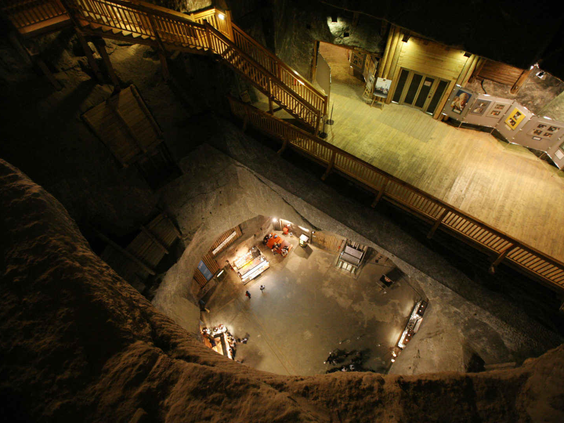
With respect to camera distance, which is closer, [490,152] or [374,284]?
[490,152]

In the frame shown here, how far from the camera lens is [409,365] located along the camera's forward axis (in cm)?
1202

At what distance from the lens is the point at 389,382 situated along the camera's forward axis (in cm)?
454

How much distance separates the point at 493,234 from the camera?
714 centimetres

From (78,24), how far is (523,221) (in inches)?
596

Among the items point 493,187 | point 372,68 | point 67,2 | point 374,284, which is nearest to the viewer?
point 67,2

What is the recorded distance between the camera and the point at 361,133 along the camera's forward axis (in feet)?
37.9

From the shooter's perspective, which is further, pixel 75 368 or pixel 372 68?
pixel 372 68

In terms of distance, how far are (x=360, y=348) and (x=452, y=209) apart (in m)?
10.1

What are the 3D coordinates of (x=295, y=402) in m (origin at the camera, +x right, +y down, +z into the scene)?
(0.20, 2.68, 3.68)

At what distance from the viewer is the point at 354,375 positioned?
4.50 m

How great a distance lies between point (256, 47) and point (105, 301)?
973 centimetres

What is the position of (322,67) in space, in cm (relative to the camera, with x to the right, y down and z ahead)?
(197, -696, 1261)

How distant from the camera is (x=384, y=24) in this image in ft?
35.9

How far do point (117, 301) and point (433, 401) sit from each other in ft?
17.9

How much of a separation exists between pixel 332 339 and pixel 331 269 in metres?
4.23

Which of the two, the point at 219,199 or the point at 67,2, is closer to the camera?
the point at 67,2

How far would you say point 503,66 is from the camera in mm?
9973

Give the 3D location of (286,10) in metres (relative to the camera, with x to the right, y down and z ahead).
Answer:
(0.23, -9.57, 12.51)

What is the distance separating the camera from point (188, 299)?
44.9 feet

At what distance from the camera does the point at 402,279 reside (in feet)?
52.6

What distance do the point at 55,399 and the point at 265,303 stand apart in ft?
44.7

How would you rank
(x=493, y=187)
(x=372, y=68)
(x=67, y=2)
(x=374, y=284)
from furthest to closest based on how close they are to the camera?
(x=374, y=284), (x=372, y=68), (x=493, y=187), (x=67, y=2)
